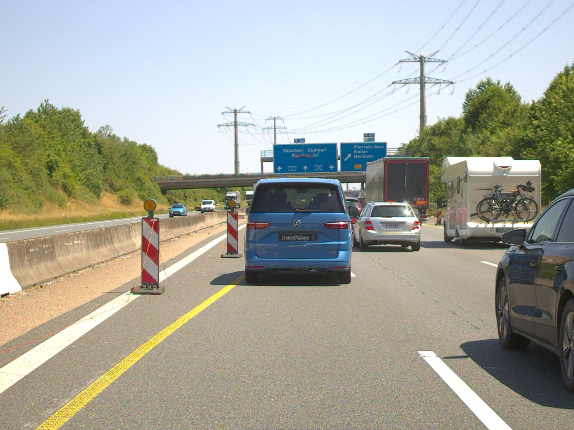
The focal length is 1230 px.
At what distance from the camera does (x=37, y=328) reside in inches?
550

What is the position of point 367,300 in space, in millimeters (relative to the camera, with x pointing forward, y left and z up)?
(17991, -1177, -1246)

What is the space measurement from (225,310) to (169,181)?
3862 millimetres

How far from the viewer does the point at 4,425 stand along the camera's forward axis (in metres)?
8.24

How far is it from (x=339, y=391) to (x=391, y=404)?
0.66 m

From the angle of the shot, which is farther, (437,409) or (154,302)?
(154,302)

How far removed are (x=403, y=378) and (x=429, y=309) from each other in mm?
6400

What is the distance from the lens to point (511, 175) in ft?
122

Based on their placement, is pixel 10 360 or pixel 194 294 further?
pixel 194 294

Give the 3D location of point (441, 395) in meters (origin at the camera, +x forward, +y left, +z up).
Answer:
(9.39, -1.18, -1.37)

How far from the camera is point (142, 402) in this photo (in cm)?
900

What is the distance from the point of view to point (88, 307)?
1664 centimetres

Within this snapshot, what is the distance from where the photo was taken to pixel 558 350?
33.5ft

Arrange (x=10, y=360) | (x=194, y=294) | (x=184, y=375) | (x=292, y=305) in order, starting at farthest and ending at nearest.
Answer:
1. (x=194, y=294)
2. (x=292, y=305)
3. (x=10, y=360)
4. (x=184, y=375)

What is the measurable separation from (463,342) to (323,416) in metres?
4.77

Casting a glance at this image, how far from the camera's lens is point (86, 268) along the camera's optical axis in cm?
2533

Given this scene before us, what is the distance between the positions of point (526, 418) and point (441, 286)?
12.6m

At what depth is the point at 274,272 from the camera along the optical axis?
70.0 feet

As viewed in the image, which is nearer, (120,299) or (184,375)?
(184,375)

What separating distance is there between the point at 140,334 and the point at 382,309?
14.1 feet

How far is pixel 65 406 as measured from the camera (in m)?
8.90

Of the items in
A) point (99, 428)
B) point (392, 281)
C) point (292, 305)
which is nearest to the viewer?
point (99, 428)

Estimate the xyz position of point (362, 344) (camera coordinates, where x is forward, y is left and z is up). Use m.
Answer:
(12.70, -0.78, -1.33)
